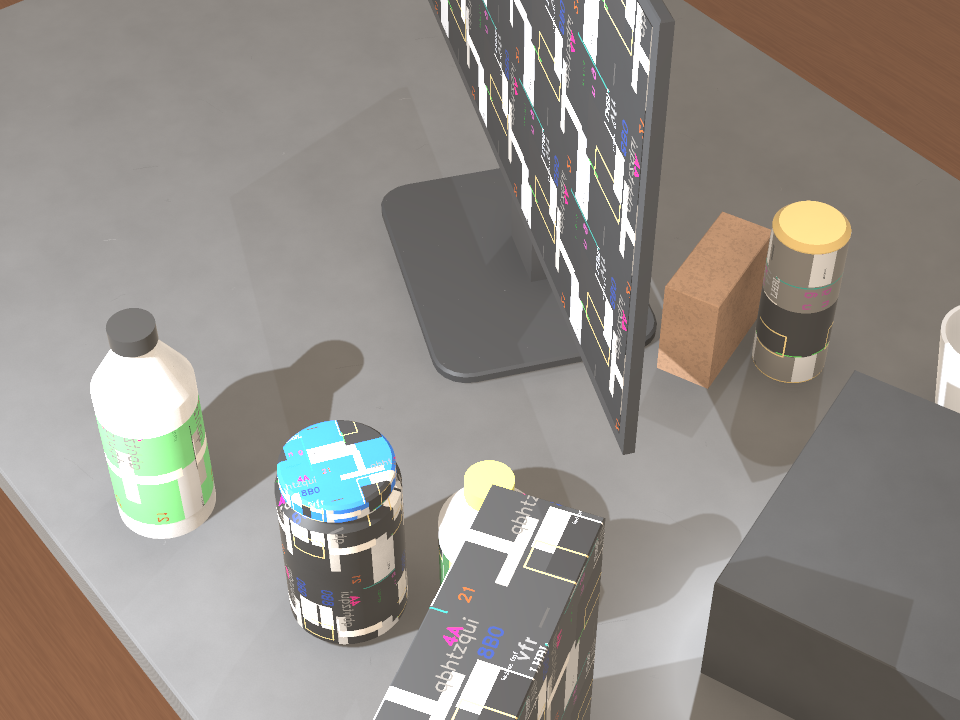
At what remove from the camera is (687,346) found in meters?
1.221

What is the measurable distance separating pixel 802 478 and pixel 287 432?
14.47 inches

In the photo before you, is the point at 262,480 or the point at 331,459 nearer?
the point at 331,459

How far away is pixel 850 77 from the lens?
8.536ft

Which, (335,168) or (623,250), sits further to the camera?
(335,168)

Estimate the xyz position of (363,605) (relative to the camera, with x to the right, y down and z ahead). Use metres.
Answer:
(-0.071, 0.150, 1.054)

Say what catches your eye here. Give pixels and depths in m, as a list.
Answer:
- monitor (568,187): 1.095 m
- can (800,290): 1.172 m

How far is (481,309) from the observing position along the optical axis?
128.2 cm

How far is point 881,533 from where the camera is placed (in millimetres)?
1028

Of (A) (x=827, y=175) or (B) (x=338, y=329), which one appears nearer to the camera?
(B) (x=338, y=329)

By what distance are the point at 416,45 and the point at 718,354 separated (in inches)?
18.41

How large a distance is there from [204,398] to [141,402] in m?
0.176

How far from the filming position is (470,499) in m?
1.010

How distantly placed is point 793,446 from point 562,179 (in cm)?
25.9

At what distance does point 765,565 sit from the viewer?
1012 millimetres

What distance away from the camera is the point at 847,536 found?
1.027 m

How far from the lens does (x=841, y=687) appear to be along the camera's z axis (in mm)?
1000

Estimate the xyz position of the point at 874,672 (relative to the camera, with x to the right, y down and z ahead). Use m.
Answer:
(0.223, 0.177, 0.975)
